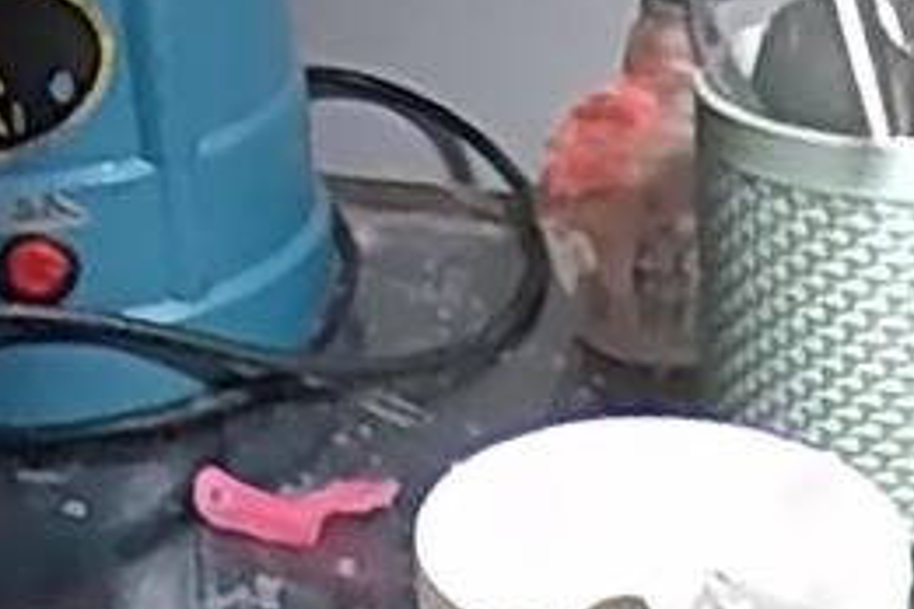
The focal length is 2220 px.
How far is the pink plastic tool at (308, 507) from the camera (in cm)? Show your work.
Opposite edges: (191, 489), (392, 505)
Real size across the line of sight ≈ 5.1 cm
Size in pixels = √((392 − 191)² + (505 − 489)²) = 202 px
Depth = focal length × real size / size in pixels = 2220 × 5.1 / 202 = 56.0 cm
